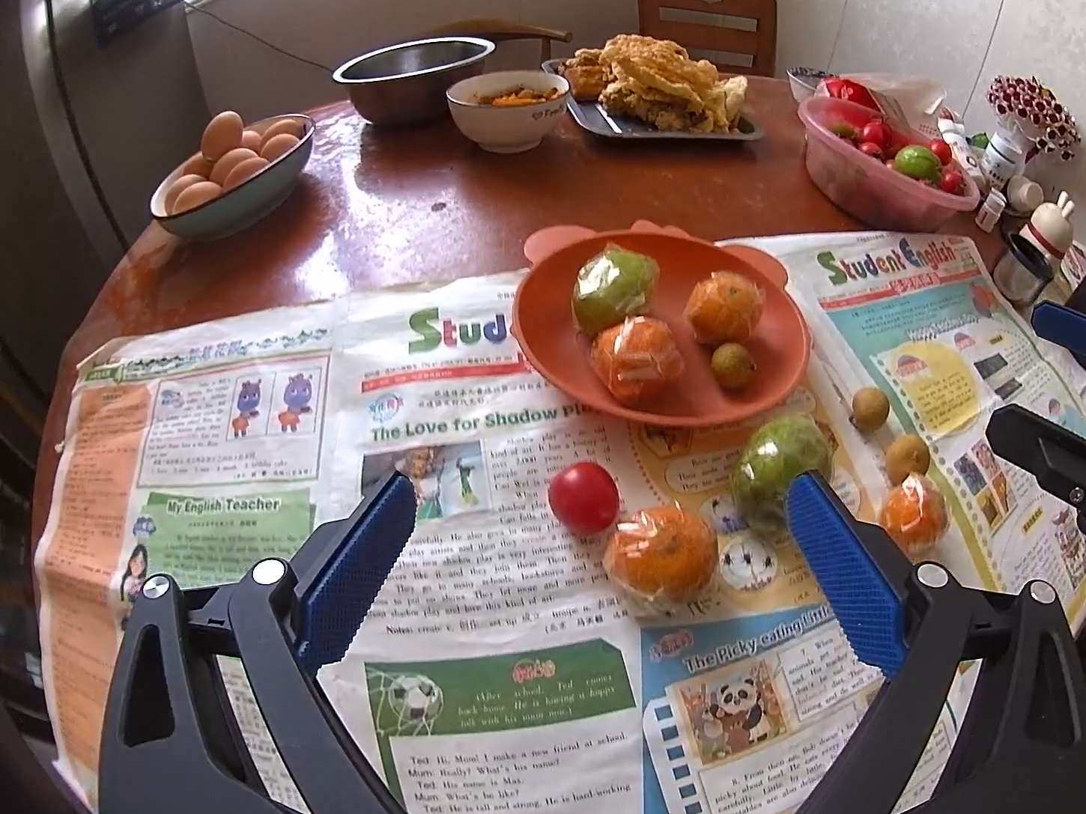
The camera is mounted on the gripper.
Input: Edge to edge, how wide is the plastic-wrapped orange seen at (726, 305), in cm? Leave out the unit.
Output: 3.8
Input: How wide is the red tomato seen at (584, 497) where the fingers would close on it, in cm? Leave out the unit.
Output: 2.7
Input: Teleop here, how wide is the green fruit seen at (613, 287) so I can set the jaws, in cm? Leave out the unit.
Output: 3.7
